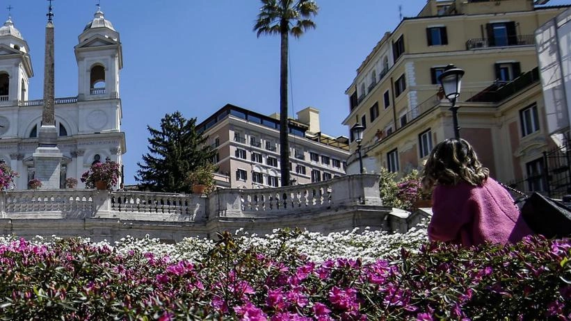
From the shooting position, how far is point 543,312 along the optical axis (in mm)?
4582

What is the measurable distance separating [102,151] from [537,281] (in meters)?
75.2

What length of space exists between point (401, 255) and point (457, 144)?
1331 mm

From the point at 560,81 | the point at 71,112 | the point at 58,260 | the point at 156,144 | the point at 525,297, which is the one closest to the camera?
the point at 525,297

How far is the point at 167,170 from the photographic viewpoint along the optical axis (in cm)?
5209

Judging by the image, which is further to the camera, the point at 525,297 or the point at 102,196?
the point at 102,196

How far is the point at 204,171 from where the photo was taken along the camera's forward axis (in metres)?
30.8

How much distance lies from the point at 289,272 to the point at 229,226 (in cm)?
1395

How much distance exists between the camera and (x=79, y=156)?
3007 inches

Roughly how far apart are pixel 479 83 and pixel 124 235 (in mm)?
29478

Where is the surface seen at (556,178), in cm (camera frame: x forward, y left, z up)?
(3109, -1184, -78)

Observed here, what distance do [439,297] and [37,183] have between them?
23.4 meters

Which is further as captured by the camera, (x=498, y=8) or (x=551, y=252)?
(x=498, y=8)

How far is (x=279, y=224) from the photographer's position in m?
19.5

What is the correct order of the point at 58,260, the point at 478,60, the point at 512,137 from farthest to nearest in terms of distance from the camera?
the point at 478,60
the point at 512,137
the point at 58,260

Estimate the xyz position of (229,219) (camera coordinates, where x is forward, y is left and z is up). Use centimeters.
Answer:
(1959, 153, -164)

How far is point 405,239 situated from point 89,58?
236 ft

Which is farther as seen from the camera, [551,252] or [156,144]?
[156,144]

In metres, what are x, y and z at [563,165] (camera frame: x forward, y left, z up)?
(31.09, -12.18, -0.20)

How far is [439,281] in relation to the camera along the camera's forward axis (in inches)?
198

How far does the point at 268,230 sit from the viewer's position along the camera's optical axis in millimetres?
19703

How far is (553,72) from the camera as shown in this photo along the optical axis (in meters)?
30.7

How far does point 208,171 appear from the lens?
3350cm
